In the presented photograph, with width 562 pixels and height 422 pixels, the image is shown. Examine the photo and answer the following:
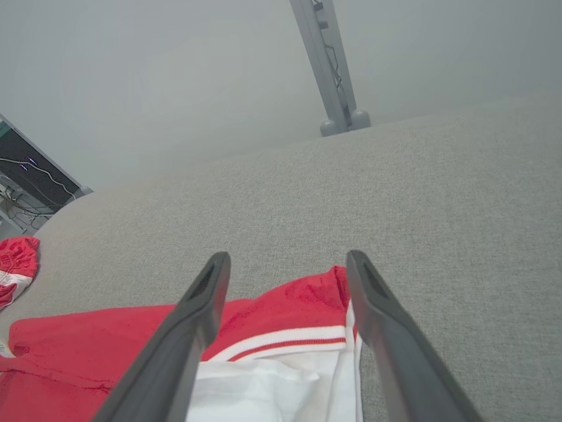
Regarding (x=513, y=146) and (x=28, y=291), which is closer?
(x=513, y=146)

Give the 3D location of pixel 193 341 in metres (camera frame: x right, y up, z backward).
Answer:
(-0.022, -0.033, -0.074)

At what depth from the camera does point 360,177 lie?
322 mm

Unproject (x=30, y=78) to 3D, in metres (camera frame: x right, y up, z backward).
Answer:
(-0.693, 0.368, -0.784)

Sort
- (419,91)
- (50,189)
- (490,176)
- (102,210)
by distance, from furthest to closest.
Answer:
1. (50,189)
2. (419,91)
3. (102,210)
4. (490,176)

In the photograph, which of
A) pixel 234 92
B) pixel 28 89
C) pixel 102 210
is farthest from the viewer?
pixel 28 89

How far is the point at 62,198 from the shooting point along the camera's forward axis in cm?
141.4

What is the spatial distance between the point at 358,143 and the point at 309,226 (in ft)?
0.505

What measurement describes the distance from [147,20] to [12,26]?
0.374 m

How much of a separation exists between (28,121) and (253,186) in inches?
38.40

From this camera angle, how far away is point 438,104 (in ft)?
2.040

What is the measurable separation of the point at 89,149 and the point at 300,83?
75.6cm

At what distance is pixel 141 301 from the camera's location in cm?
31.3

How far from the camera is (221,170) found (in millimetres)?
465

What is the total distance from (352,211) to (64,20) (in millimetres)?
797

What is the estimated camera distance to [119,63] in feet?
2.297

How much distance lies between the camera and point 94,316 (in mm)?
319

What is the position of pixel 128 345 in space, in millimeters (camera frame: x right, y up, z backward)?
(-139, -123, -265)

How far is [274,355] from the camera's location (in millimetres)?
204

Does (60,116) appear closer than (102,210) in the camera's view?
No

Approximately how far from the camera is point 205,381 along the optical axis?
20.5cm

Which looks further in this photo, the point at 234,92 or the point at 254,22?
the point at 234,92

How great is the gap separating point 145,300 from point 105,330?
0.044 m
